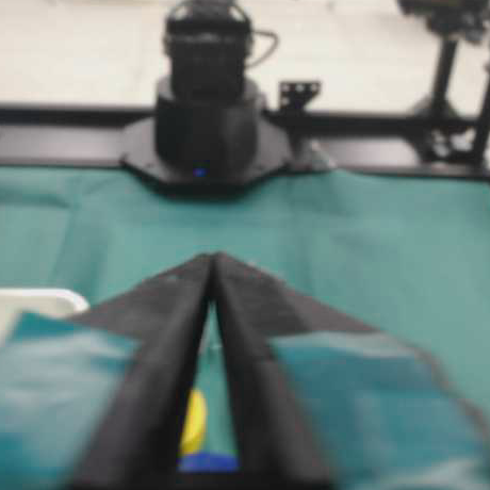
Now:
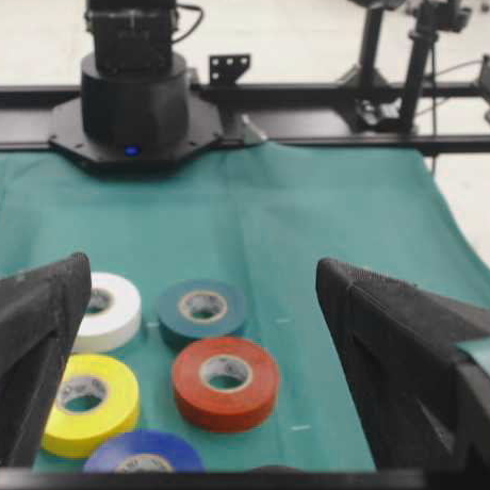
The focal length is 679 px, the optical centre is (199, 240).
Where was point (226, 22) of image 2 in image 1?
[292, 48]
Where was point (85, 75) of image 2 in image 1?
[160, 96]
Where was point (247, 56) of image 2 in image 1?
[318, 84]
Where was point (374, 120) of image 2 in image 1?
[444, 152]
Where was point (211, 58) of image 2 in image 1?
[281, 83]
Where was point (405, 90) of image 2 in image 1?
[479, 122]
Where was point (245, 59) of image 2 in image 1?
[315, 86]
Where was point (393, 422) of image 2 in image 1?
on the gripper
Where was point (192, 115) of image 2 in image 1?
[261, 140]
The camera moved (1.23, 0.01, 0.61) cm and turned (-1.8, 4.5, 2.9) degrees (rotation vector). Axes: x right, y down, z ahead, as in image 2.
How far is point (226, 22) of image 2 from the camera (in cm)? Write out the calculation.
Match in image 1: (292, 48)
Lens distortion: small
With the camera's turn undone = (292, 48) rotated by (1.8, -4.5, -2.9) degrees = (228, 23)
Disparity in x = 228 - 226 = 2 px, too small to triangulate
Depth by eye: about 317.8 cm
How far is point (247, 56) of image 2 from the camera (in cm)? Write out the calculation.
Match in image 1: (318, 84)
Lens distortion: small
With the camera's turn undone = (318, 84) rotated by (1.8, -4.5, -2.9) degrees = (256, 59)
Disparity in x = 256 - 247 = 9 px, too small to triangulate
Depth by eye: about 94.6 cm
